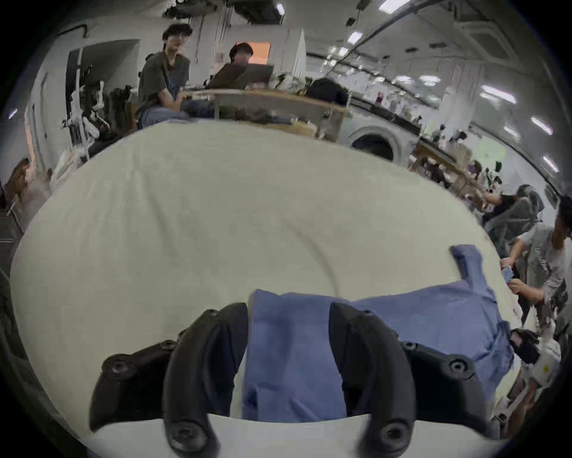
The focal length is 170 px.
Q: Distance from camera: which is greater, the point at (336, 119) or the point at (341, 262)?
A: The point at (336, 119)
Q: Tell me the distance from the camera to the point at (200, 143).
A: 45.3 cm
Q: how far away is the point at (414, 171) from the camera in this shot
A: 106.4 cm
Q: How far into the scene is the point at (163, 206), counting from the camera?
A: 23.9 cm
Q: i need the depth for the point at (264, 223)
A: 25.8 cm
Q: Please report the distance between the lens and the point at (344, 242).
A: 26.3 cm
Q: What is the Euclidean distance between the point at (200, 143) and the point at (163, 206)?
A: 32.5 cm
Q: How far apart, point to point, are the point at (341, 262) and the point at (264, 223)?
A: 13.0 cm
